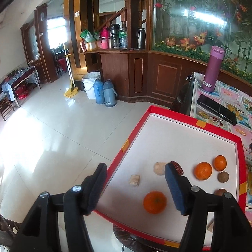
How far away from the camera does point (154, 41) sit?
3.777 ft

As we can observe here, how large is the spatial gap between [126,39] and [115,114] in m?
1.02

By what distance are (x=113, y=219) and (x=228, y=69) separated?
1.57 m

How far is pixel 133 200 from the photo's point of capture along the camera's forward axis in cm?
16.4

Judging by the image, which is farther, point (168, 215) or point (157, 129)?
point (157, 129)

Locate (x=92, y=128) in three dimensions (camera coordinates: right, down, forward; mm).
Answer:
(-395, 28, 1377)

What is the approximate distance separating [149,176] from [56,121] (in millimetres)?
1720

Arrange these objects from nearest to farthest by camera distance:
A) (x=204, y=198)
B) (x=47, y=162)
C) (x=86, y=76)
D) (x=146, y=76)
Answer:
(x=204, y=198)
(x=47, y=162)
(x=146, y=76)
(x=86, y=76)

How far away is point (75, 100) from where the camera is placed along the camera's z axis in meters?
1.87

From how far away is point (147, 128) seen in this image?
27.3cm

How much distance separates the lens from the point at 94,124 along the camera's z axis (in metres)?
1.42

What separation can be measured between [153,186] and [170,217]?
0.206 feet

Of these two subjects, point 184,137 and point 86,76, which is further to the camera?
point 86,76

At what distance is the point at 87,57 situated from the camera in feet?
5.37

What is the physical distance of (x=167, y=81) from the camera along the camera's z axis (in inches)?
53.30

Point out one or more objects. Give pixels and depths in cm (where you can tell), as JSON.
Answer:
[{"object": "red-rimmed tray", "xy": [241, 155]}, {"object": "pale cube", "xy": [134, 180], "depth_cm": 17.1}]

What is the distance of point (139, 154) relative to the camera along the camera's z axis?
22.5 cm

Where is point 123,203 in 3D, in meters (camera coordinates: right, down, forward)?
(-0.005, 0.121, 0.161)
